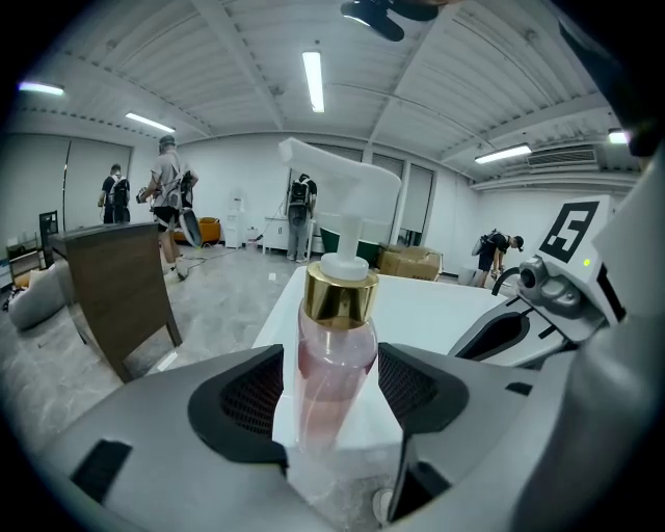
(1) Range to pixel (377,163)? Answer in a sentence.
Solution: The camera is 3.09 m from pixel (377,163).
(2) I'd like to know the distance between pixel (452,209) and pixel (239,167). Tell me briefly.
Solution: 5.15 m or so.
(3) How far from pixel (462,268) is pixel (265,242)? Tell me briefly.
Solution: Roughly 4.29 m in a straight line.
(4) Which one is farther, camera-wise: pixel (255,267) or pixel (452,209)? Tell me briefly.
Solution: pixel (452,209)
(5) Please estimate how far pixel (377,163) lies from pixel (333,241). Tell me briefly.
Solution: Roughly 2.11 m in a straight line.
